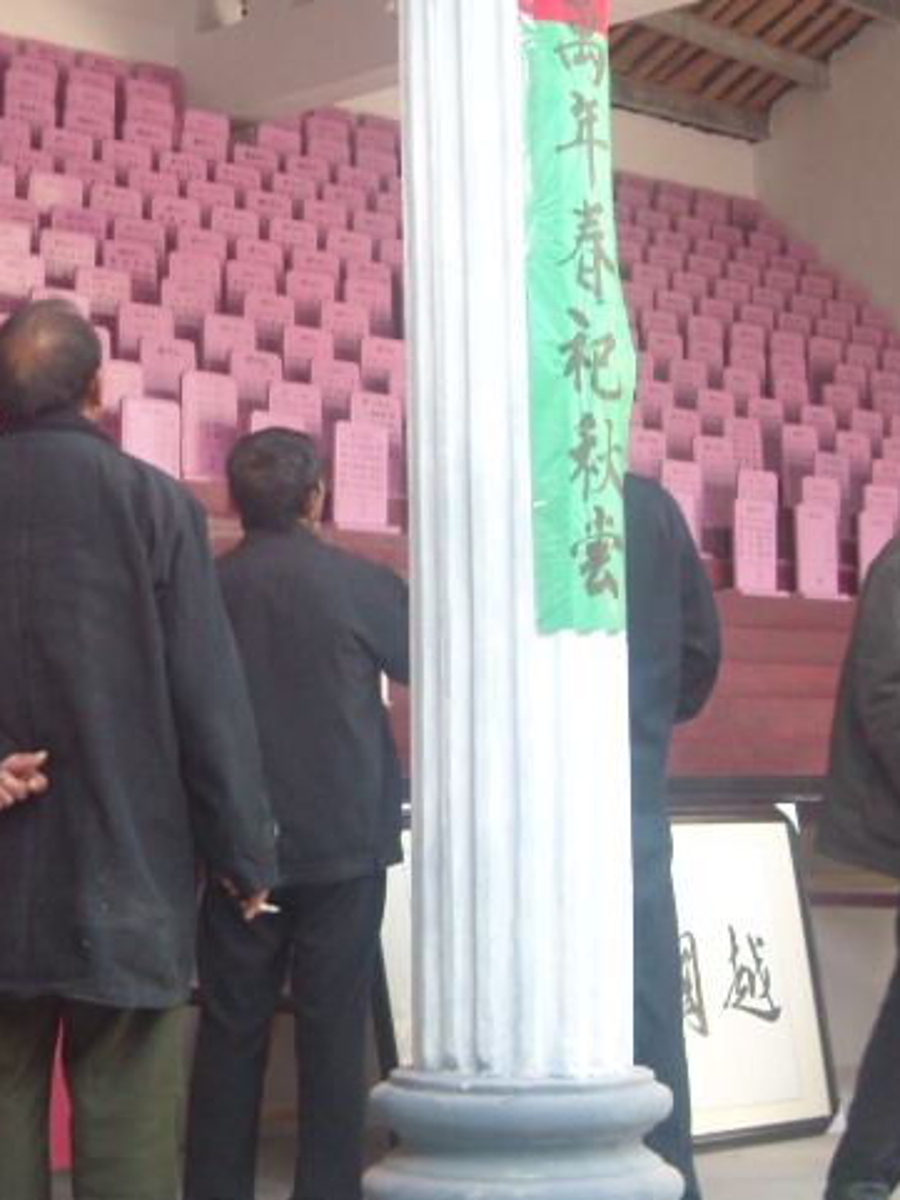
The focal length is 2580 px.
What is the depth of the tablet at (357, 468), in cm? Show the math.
Edges: (359, 416), (361, 532)
True span ≈ 31.7 cm
Span in the image = √((361 − 359)² + (532 − 416)²) = 116 px
Depth = focal length × true span ÷ span in the image = 2580 × 31.7 ÷ 116 = 705.1 cm
